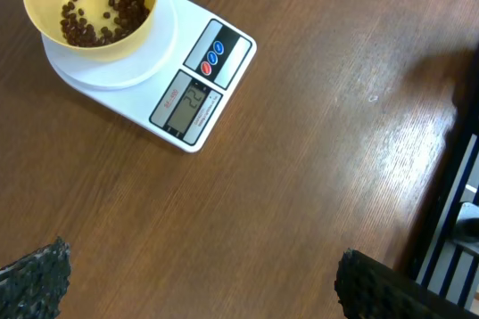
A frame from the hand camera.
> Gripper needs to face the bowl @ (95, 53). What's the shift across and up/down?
left 10.1 cm, up 4.5 cm
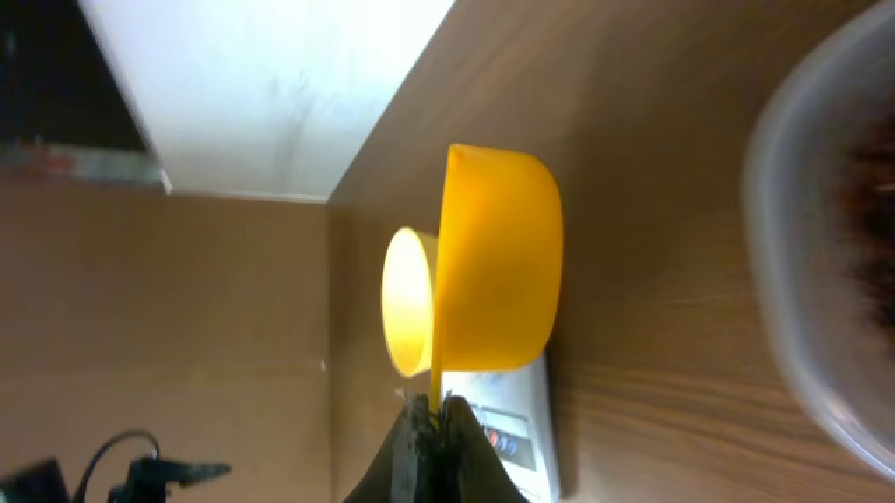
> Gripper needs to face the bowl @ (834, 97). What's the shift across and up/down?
right 10.2 cm, up 5.9 cm
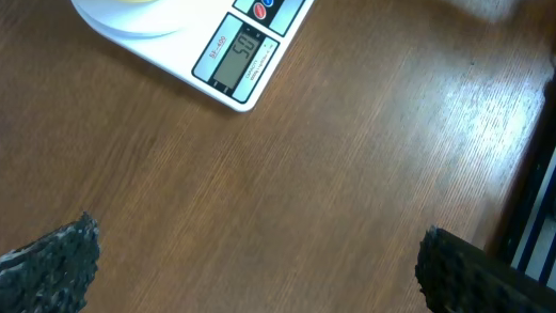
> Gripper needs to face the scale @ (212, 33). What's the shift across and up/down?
left 4.6 cm, up 0.6 cm
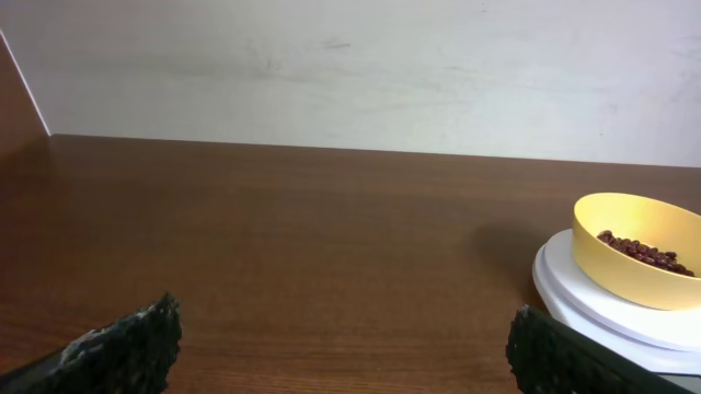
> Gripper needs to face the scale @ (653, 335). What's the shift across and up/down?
right 22.8 cm, down 13.7 cm
